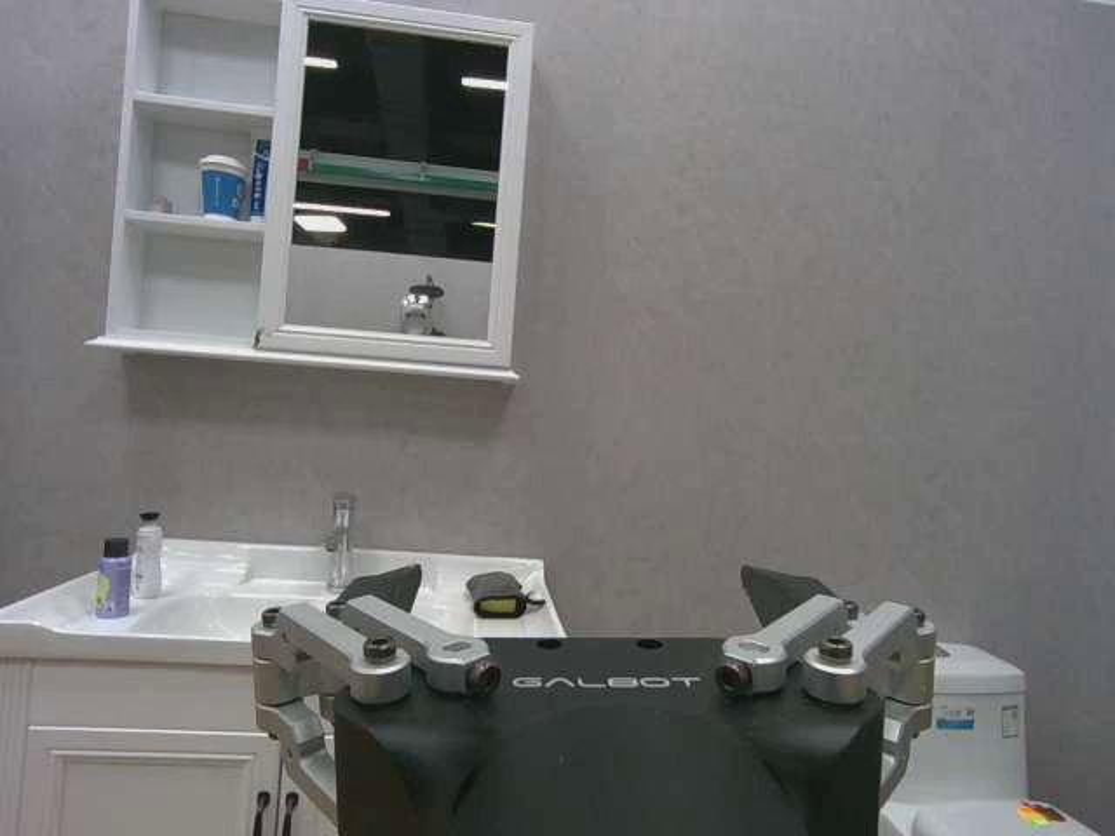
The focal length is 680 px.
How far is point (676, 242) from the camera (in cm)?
141.6
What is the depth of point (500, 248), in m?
1.274
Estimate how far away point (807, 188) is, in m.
1.440
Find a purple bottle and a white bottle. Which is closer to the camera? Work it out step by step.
Purple bottle: pixel (114, 580), depth: about 102.9 cm
White bottle: pixel (148, 554), depth: about 114.7 cm
Compare the depths: 102.9 < 114.7
Closer: purple bottle
